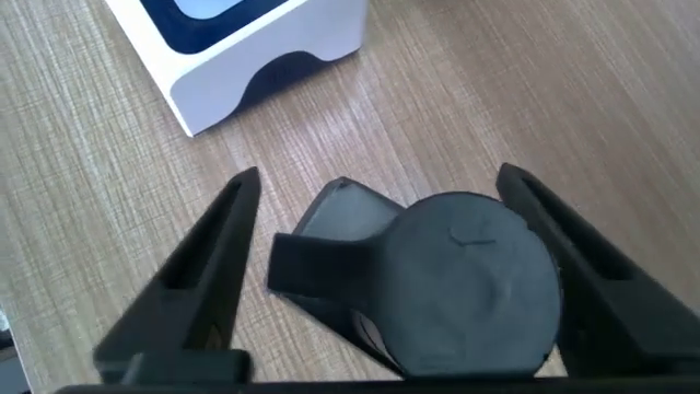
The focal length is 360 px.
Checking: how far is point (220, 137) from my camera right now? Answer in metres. Approx. 0.19 m.
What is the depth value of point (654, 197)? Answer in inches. Approx. 8 in.
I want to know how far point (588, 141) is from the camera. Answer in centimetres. Approx. 21 cm.
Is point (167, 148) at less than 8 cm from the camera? No.
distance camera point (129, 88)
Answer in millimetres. Approx. 188 mm.
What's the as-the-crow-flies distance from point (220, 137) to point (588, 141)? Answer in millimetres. Approx. 209 mm.
